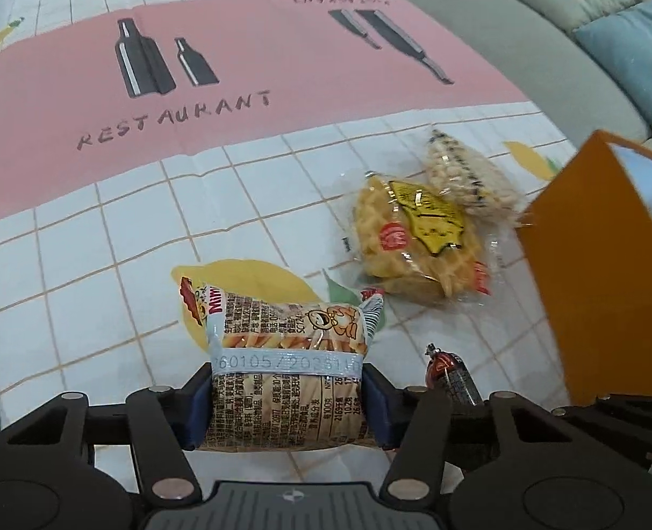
Tell me the distance from the camera to the orange box at pixel x=623, y=267.
A) 200 mm
B) 122 mm
A)
Compute the depth of the sausage stick at pixel x=449, y=375 in camera coordinates.
A) 85 mm
B) 178 mm
C) 59 mm
D) 123 mm
B)
Compute the depth difference, the spot at pixel x=580, y=101 minus the tablecloth at pixel x=183, y=112.
A) 811 mm
B) 113 mm
C) 421 mm
D) 219 mm
D)
Is the spot at pixel x=408, y=158 nearer the camera than the spot at pixel x=580, y=403 is?
A) No
B) Yes
A)
Give an estimate of the distance between the orange box at pixel x=623, y=267 and the sausage stick at pixel x=449, y=375.
A) 140 mm
B) 232 mm
A)
How far is the spot at pixel x=259, y=315 from where the picture was taken?
A) 87 mm
B) 135 mm
C) 56 mm
B)
